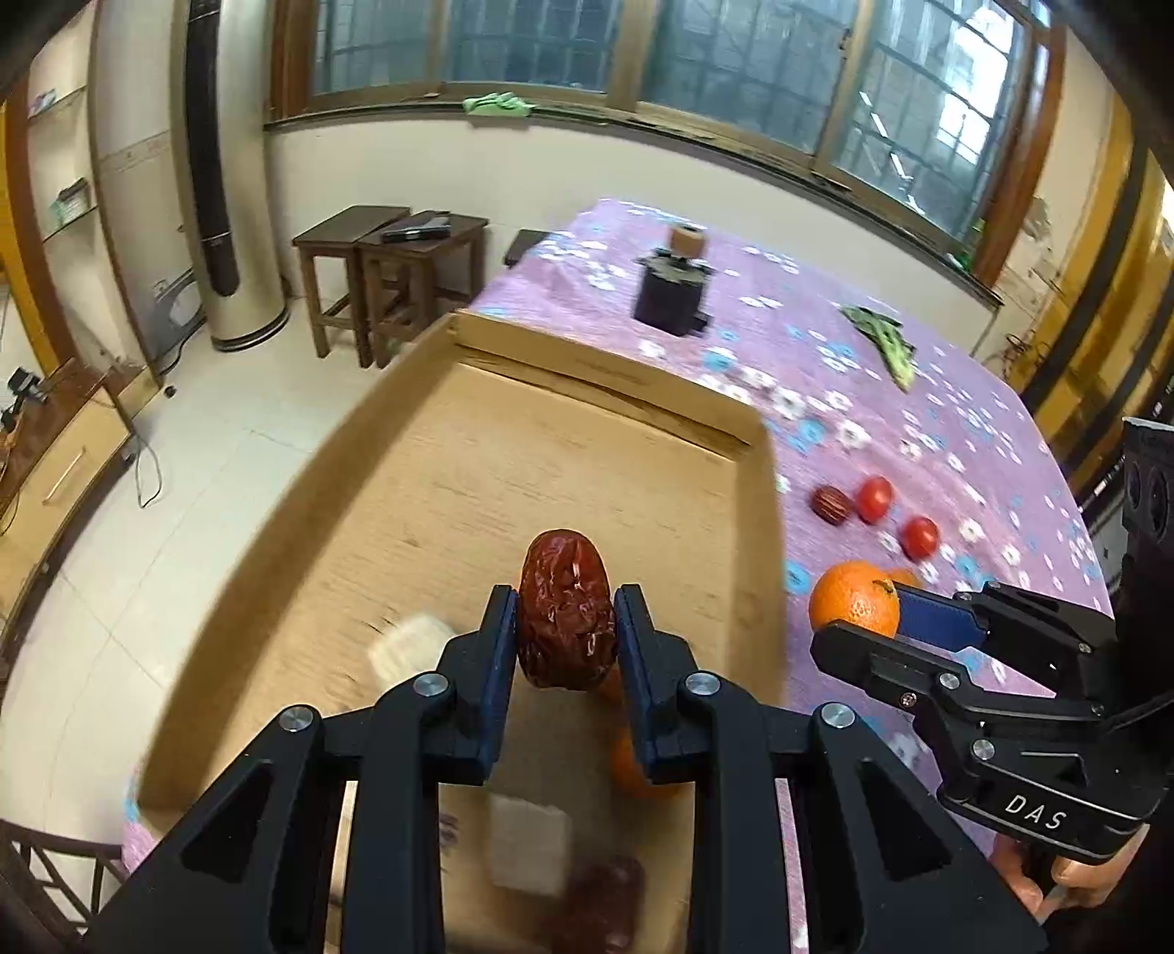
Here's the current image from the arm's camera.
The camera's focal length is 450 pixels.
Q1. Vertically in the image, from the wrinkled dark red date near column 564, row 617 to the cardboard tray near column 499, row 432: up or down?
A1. up

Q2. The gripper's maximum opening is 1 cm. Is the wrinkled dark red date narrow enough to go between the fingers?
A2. no

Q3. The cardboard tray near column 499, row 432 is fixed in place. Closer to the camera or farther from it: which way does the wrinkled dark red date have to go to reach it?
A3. farther

